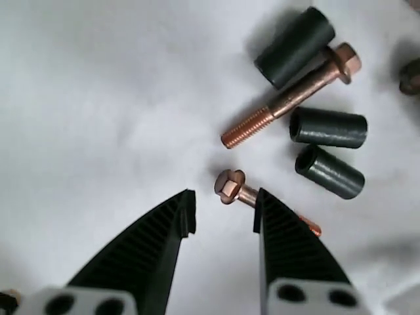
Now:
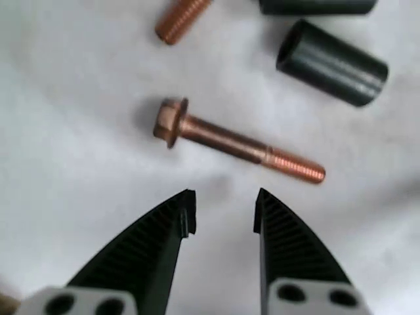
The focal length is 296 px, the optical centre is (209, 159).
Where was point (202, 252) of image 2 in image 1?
[226, 288]
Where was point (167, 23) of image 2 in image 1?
[231, 138]
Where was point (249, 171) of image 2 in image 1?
hidden
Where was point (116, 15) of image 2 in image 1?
[195, 127]
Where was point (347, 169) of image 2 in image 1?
[335, 233]
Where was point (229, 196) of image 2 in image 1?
[252, 247]
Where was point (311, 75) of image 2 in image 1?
[320, 180]
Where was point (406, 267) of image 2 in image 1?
[372, 304]
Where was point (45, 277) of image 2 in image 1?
hidden
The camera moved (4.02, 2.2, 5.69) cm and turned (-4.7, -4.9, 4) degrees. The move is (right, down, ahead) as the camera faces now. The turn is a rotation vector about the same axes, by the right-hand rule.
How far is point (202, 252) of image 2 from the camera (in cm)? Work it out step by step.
In image 1: (226, 288)
Lens distortion: small
Corrected for the turn = (226, 288) rotated by (4.7, 4.9, -4) degrees = (259, 259)
Parallax in x = 259 - 202 = 57 px
Pixels from centre = 259 - 209 = 50 px
Depth = (focal length · move right - pixels from centre · move ahead) / parallax = (296 · 4.02 - 50 · 5.69) / 57 = (1189.92 - 284.5) / 57 = 905.42 / 57 = 15.9 cm
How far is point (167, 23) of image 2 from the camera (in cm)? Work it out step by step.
In image 1: (231, 138)
Lens distortion: small
Corrected for the turn = (231, 138) rotated by (4.7, 4.9, -4) degrees = (255, 111)
Parallax in x = 255 - 167 = 88 px
Pixels from centre = 255 - 209 = 46 px
Depth = (focal length · move right - pixels from centre · move ahead) / parallax = (296 · 4.02 - 46 · 5.69) / 88 = (1189.92 - 261.74) / 88 = 928.18 / 88 = 10.5 cm
